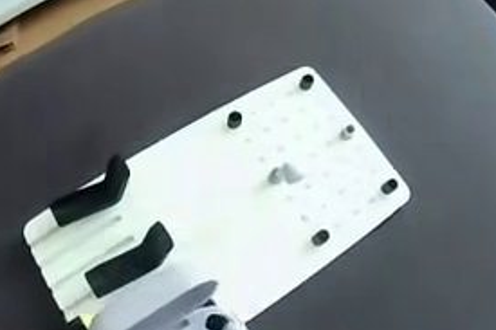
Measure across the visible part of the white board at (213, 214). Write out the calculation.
Physical span ≈ 15.9 cm
Edge pixels: (167, 138), (269, 306)
Apparent span = √((269 - 167)² + (306 - 138)²) = 197 px
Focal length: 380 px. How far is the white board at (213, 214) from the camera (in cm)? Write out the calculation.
Depth = focal length × physical span / apparent span = 380 × 15.9 / 197 = 30.7 cm
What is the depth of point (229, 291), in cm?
28.1
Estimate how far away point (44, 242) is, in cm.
27.1
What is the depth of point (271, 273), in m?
0.289
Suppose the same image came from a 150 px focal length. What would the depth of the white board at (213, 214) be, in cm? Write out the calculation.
Depth = focal length × physical span / apparent span = 150 × 15.9 / 197 = 12.1 cm
